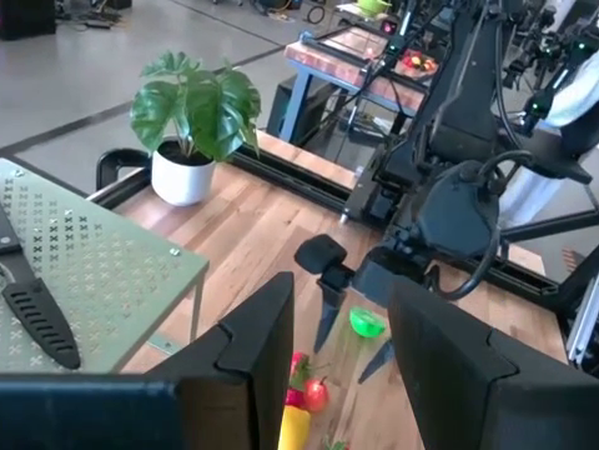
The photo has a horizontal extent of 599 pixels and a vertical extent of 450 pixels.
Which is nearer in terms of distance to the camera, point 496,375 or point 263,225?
point 496,375

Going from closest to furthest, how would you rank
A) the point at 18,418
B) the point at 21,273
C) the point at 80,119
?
the point at 18,418 < the point at 21,273 < the point at 80,119

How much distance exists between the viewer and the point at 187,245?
58.5cm

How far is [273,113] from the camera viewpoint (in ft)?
7.374

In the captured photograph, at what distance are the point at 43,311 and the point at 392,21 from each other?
1935mm

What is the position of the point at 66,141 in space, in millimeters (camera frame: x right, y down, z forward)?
(-1292, -461, 2243)

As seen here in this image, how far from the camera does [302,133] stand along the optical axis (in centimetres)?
209.7

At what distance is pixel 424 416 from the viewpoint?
0.268 ft

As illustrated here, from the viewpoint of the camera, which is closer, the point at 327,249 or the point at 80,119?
the point at 327,249

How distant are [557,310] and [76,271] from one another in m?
0.739

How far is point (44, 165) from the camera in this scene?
203.0 cm

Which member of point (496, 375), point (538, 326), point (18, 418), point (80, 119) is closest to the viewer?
point (18, 418)

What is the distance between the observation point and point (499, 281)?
71.5 centimetres

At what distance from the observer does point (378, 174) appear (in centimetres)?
71.0

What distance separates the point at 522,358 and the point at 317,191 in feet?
2.359

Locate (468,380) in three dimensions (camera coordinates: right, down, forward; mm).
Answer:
(27, 25, 64)

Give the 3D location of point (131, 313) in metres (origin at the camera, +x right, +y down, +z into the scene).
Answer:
(-0.123, 0.065, 0.296)

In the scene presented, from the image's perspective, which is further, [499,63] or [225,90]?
[225,90]

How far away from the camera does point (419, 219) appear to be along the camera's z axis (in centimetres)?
32.8

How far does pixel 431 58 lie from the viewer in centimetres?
196.1

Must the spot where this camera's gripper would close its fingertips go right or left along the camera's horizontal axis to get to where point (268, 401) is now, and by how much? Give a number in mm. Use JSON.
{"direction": "left", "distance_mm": 17}

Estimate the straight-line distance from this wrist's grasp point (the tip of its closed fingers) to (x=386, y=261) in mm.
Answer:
254

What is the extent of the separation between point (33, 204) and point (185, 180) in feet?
0.887

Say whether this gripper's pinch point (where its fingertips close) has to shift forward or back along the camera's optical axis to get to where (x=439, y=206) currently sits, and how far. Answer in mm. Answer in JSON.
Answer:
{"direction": "forward", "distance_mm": 215}

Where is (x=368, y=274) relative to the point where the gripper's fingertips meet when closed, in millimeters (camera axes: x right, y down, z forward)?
(48, 23, 239)

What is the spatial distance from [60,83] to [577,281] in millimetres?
3150

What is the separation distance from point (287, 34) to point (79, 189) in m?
4.040
